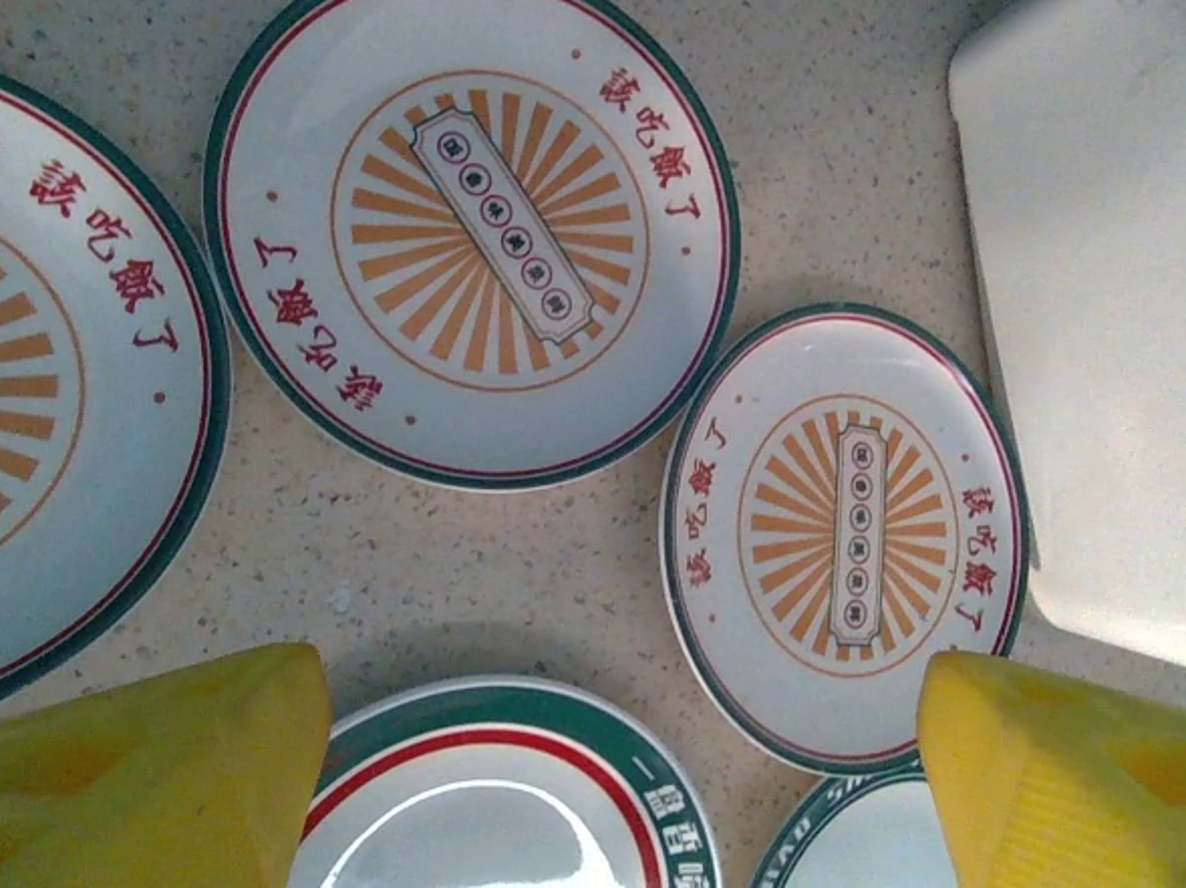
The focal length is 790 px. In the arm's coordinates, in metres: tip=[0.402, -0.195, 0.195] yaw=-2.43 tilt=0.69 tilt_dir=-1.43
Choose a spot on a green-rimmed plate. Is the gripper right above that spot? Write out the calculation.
Green-rimmed plate: pixel (478, 782)
Spot straight below the gripper: (397, 553)
Offset right in the picture ≈ 0.028 m
Offset up in the picture ≈ -0.077 m
Picture right, in the arm's axes = (cos(yaw), sin(yaw)) = (cos(-2.43), sin(-2.43)) = (-0.757, -0.653)
Picture up, in the arm's axes = (-sin(yaw), cos(yaw)) = (0.653, -0.757)
Move = offset right × picture right + offset up × picture up = 0.028 × (-0.757, -0.653) + (-0.077) × (0.653, -0.757) = (-0.071, 0.040) m
Goal = tip + move = (0.402, -0.195) + (-0.071, 0.040) = (0.331, -0.155) m
Length of the move = √((-0.071)² + 0.040²) = 0.081 m
Lined up (within 0.02 m)? 0.081 ≥ 0.02, so no
